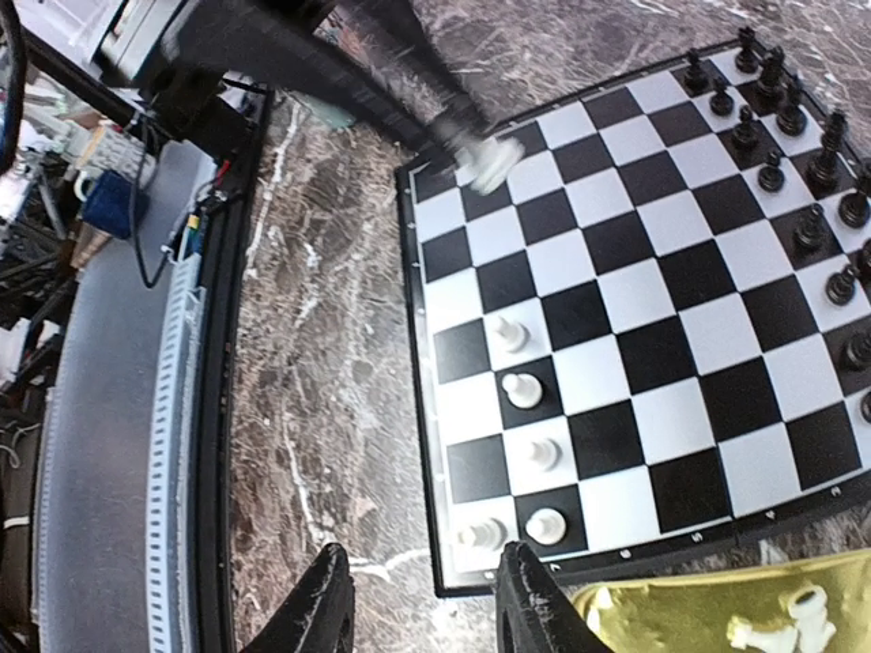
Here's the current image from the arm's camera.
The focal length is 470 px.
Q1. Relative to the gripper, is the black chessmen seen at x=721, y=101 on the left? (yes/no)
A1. no

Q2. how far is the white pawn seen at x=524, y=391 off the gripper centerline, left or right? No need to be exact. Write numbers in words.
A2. five centimetres right

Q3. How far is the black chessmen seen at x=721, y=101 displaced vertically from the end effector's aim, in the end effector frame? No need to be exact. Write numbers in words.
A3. eleven centimetres up

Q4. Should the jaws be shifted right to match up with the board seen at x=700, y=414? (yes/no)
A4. yes

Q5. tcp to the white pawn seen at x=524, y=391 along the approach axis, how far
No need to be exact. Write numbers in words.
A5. twelve centimetres

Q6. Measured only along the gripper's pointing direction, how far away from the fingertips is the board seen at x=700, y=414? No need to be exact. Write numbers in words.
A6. eight centimetres

